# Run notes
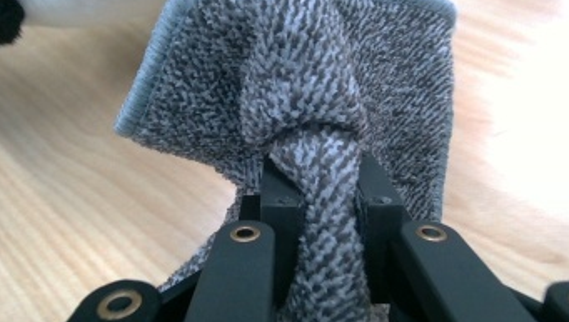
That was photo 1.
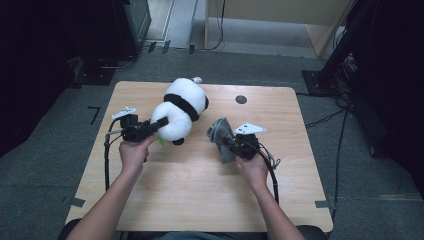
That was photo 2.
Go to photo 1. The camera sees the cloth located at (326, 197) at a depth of 7.7 centimeters.
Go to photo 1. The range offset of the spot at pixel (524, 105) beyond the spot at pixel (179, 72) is 13.8 centimeters.
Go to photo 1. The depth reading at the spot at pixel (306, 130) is 8.3 centimeters.
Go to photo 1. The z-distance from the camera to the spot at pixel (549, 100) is 22.5 centimeters.
